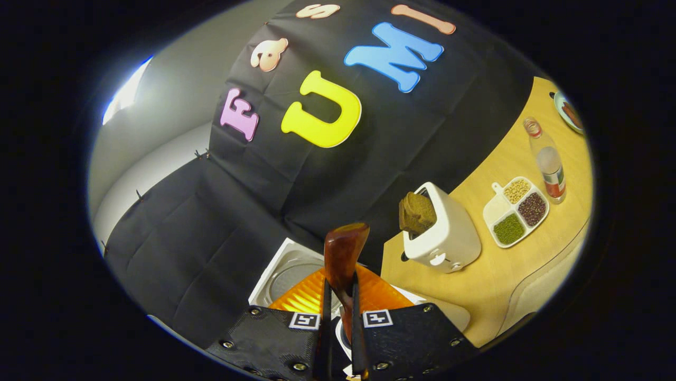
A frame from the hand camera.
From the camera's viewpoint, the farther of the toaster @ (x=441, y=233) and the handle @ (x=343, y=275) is the toaster.
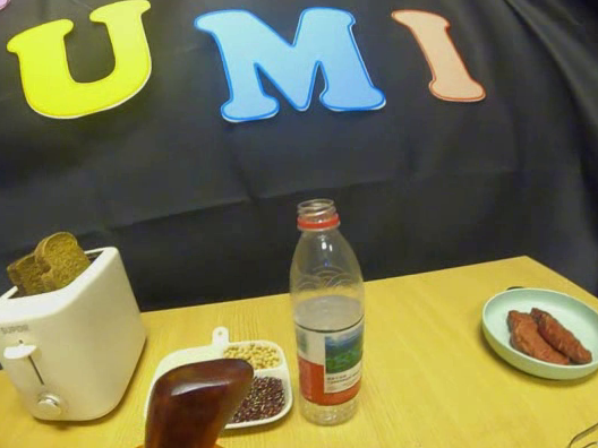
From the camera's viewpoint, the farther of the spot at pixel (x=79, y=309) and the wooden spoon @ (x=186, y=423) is the spot at pixel (x=79, y=309).
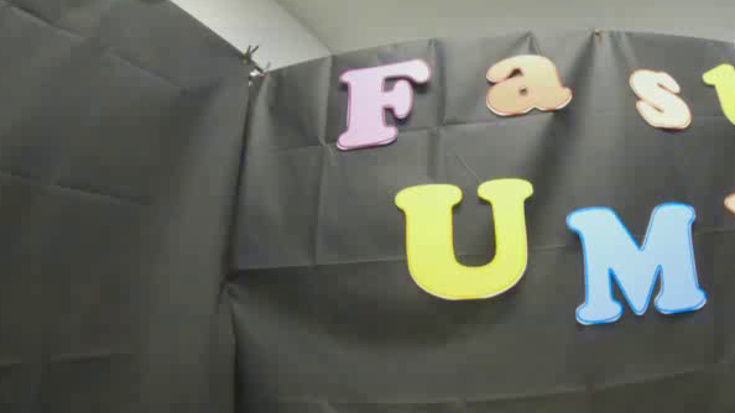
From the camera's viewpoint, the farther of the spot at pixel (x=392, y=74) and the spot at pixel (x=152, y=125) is the spot at pixel (x=392, y=74).
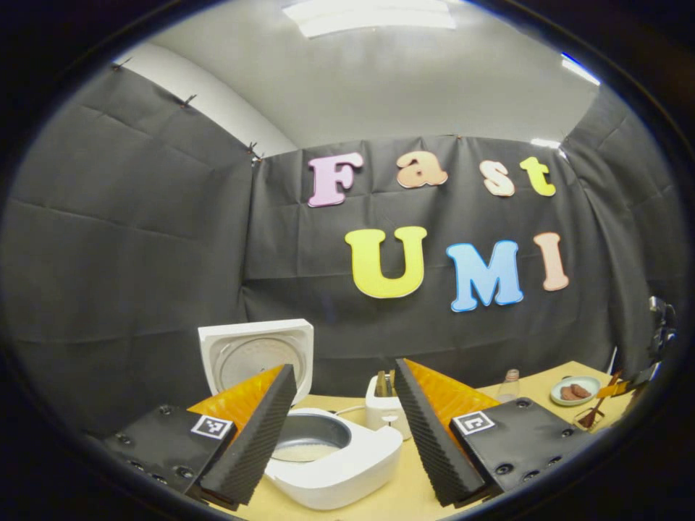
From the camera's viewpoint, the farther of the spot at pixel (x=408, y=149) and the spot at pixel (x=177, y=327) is the spot at pixel (x=408, y=149).
